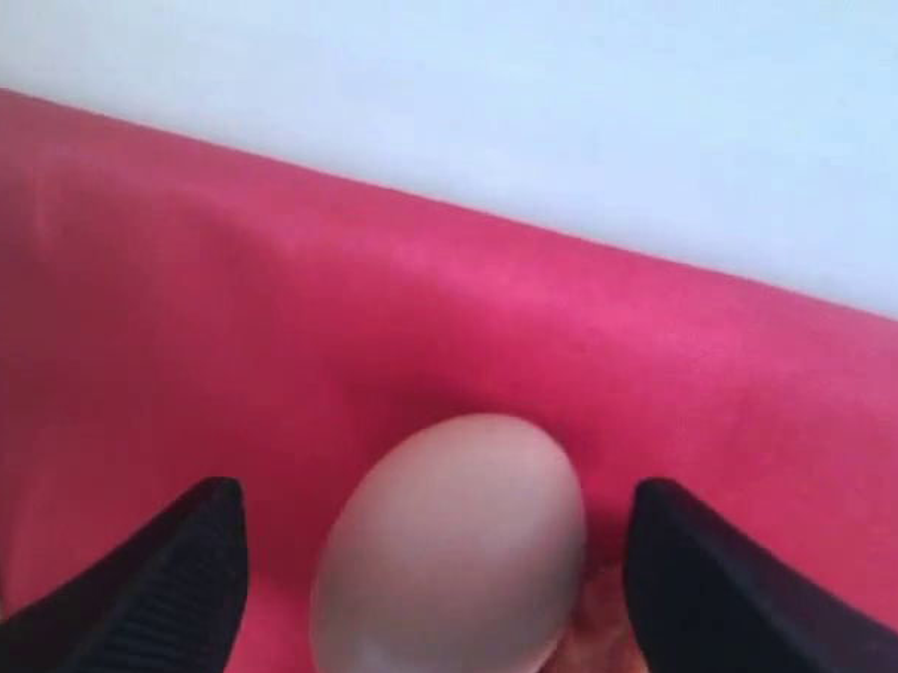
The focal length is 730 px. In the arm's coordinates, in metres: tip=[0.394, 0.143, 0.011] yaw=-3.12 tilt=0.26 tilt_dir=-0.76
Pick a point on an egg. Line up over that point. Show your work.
Egg: at (450, 559)
Spot straight below the gripper: (443, 534)
Gap right in the picture: about 0.003 m
Gap up in the picture: about 0.004 m
Picture right, in the arm's axes = (cos(yaw), sin(yaw)) = (cos(-3.12), sin(-3.12)) = (-1.000, -0.022)
Picture up, in the arm's axes = (-sin(yaw), cos(yaw)) = (0.022, -1.000)
Move = gap right * picture right + gap up * picture up = 0.003 * (-1.000, -0.022) + 0.004 * (0.022, -1.000) = (-0.003, -0.004) m
Target = tip + move = (0.394, 0.143) + (-0.003, -0.004) = (0.391, 0.139) m
Distance to move = sqrt((-0.003)^2 + (-0.004)^2) = 0.005 m
Lined up before the move (within 0.02 m)? 0.005 < 0.02, so yes
